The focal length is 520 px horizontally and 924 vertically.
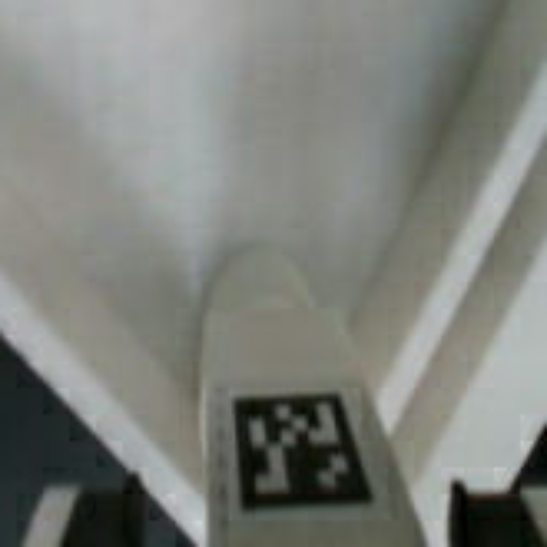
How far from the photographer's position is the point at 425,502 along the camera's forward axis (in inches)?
5.26

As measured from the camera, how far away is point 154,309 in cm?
14.2

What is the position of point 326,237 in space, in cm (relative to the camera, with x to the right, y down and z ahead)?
(1.5, -0.6, 14.5)

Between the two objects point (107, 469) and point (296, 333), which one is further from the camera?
point (107, 469)

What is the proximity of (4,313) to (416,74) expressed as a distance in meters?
0.106

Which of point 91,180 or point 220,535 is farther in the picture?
point 91,180

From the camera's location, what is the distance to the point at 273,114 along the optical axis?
137mm

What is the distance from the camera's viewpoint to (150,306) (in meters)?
0.142

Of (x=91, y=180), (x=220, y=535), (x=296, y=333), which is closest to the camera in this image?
(x=220, y=535)

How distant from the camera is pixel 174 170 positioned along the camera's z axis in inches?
5.38

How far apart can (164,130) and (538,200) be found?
3.65 inches

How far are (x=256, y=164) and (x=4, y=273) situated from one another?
62 millimetres

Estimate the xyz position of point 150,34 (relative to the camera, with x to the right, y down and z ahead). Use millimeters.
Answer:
(-31, -34, 130)

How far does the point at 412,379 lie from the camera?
0.130 m

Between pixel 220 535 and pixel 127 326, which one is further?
pixel 127 326

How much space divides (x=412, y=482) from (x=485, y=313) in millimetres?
30

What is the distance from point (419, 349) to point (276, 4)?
0.060 m

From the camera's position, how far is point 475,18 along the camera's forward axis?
0.457 ft

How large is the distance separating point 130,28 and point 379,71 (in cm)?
6.5

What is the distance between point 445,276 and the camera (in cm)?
12.6

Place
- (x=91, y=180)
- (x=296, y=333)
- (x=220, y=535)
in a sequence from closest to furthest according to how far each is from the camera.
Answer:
(x=220, y=535) → (x=296, y=333) → (x=91, y=180)

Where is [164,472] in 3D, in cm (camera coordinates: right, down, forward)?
(-2.5, 2.6, 12.1)

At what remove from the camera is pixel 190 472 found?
12.5 centimetres
